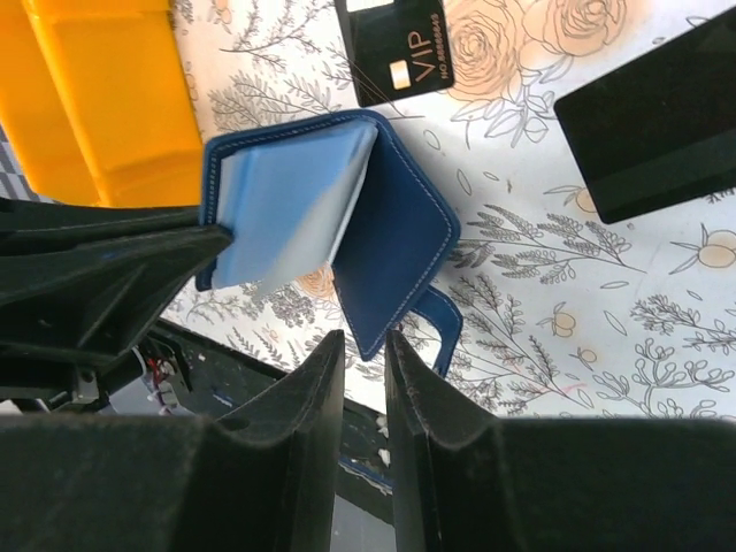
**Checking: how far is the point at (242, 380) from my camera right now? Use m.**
about 0.448 metres

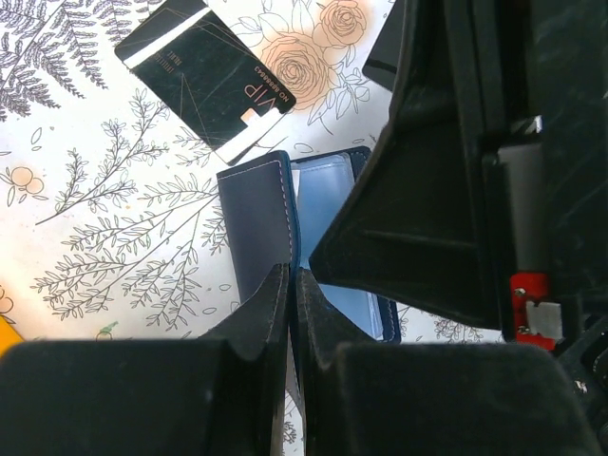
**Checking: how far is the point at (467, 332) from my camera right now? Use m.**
about 0.234 metres

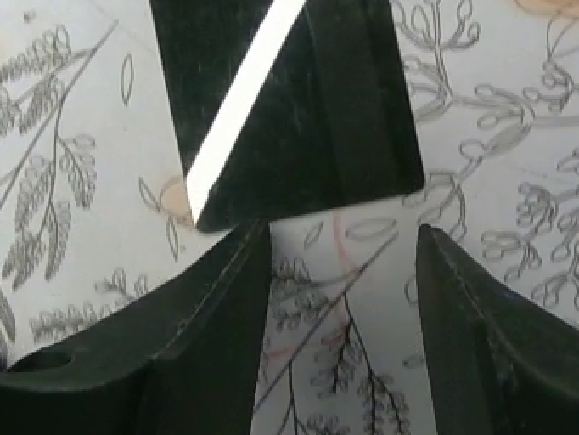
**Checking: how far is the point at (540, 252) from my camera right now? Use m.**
about 0.150 metres

